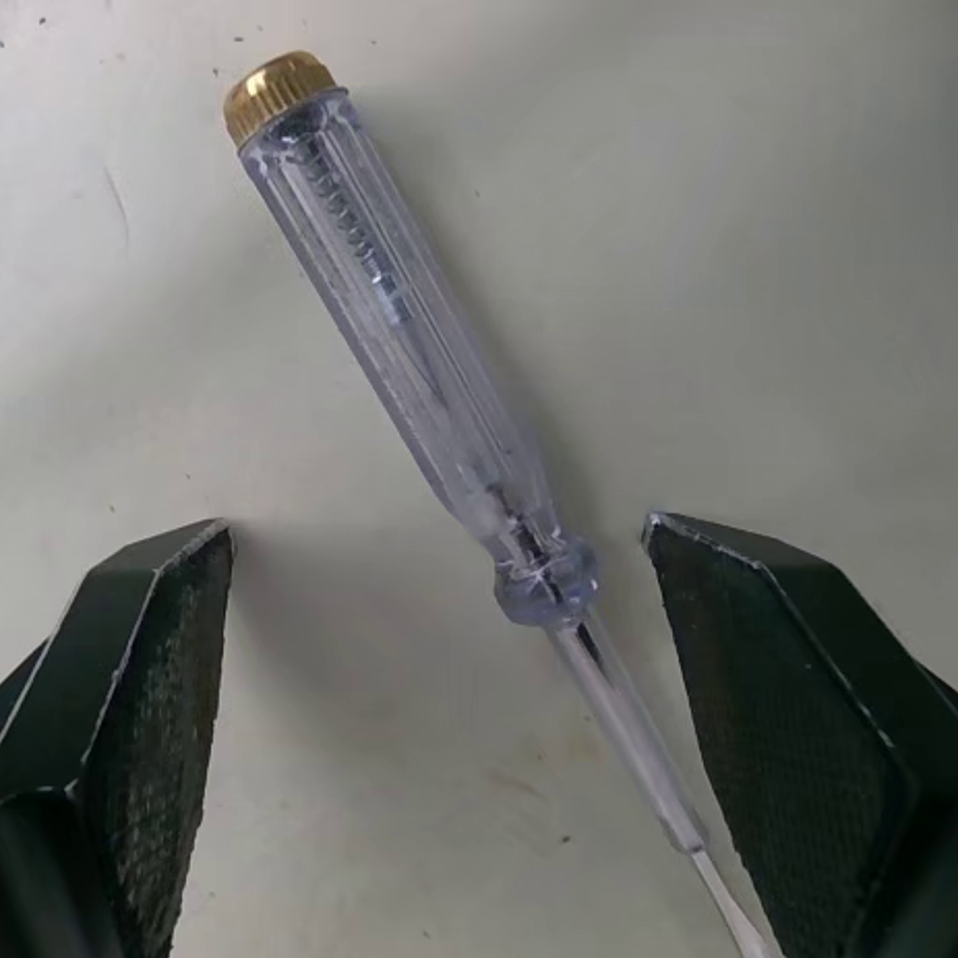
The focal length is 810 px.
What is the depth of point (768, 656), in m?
0.073
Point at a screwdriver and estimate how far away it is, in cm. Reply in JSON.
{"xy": [311, 160], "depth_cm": 9.1}
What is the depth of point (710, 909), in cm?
10.9
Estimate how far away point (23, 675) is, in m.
0.066
